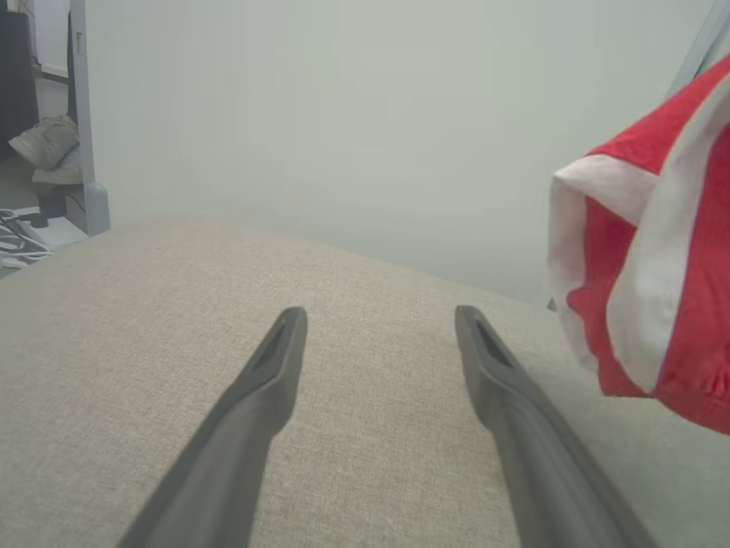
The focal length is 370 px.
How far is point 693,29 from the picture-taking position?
52.9 centimetres

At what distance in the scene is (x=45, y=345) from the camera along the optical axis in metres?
0.253

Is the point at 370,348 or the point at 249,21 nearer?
the point at 370,348

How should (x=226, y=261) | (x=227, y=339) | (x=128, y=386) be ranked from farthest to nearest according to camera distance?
(x=226, y=261) → (x=227, y=339) → (x=128, y=386)

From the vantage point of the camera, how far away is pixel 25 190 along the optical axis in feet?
3.967

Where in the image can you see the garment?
(729, 266)

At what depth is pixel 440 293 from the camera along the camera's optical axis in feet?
1.419

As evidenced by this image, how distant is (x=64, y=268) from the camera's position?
1.101ft

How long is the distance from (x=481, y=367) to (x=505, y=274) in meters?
0.730

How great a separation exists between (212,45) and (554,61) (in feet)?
1.844

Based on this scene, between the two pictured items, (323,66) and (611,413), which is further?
(323,66)

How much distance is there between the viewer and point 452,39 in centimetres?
58.4

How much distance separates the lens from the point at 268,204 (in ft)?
2.483

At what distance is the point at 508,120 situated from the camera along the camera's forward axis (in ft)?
2.063

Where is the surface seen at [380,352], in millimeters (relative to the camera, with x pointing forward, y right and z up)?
(305, 12, -63)

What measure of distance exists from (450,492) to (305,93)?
0.634 metres

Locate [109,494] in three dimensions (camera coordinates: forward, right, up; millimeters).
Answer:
(183, -121, -104)

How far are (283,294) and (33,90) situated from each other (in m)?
1.727
